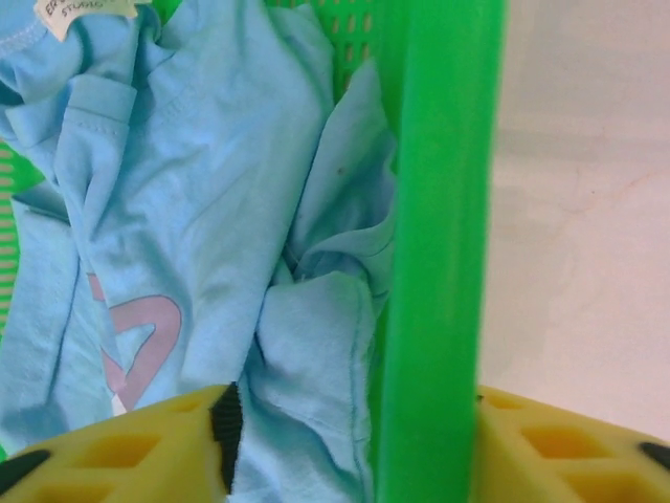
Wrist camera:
(1) I need to point straight at the white tag at (64, 16). How much left/right, how much up/down in cm? Roughly is fine. Digits only. Use signs: + is right and down.
Solution: -11, -9
(2) I need to point straight at the green basket at (436, 47). How much left/right, how much up/down in cm? Roughly is fine. Digits only. Count right and down as positive.
Solution: +2, -7
(3) Determine the axial distance between the fingertips and the white tag at (64, 16). Answer in cm. Roughly is fine. Digits only.
Solution: 12
